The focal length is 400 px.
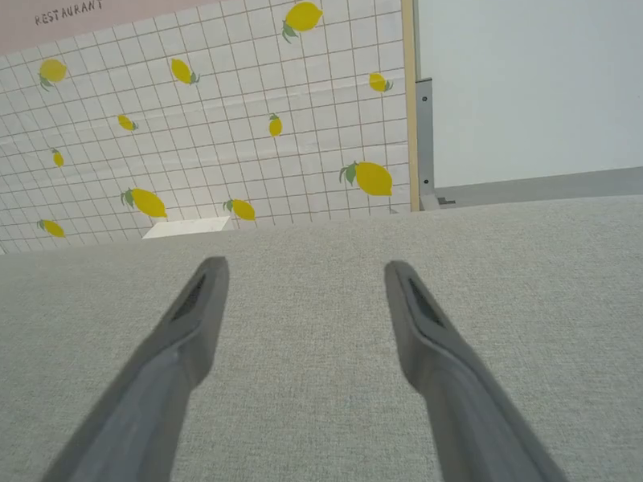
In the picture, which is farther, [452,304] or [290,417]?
[452,304]

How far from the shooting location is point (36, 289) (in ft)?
1.318

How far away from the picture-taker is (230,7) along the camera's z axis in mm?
757

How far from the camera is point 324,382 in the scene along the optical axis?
25.1 centimetres

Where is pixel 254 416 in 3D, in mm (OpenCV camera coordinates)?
(-40, 105, 237)

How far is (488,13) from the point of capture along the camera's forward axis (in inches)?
34.71

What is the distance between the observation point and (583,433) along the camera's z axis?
0.208m

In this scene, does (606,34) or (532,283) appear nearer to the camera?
(532,283)

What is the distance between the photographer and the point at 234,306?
1.070 feet

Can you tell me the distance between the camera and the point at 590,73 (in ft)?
3.033

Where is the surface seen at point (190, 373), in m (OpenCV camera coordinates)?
(-0.028, 0.028, 0.084)

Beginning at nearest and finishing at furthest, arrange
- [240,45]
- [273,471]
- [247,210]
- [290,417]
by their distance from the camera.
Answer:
[273,471], [290,417], [240,45], [247,210]

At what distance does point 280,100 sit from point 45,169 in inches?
26.15

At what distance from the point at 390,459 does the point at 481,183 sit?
1.007 metres

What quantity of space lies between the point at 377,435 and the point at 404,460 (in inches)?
0.72

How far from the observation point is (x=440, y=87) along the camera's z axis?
0.973m

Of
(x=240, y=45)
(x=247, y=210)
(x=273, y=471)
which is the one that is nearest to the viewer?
(x=273, y=471)

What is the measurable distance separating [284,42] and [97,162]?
56.0 centimetres

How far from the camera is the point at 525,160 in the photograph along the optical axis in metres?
1.046

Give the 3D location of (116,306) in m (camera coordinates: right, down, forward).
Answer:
(-0.185, 0.060, 0.351)

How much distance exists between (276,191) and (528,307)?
734 mm

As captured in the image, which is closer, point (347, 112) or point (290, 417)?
point (290, 417)
